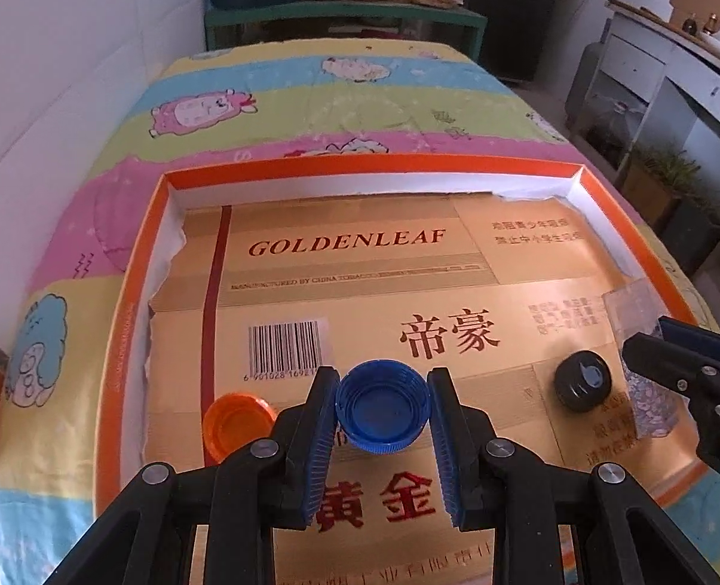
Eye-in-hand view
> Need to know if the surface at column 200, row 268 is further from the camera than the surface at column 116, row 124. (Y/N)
N
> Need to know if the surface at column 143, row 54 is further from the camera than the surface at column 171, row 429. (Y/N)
Y
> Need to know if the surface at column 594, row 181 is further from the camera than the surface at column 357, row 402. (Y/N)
Y
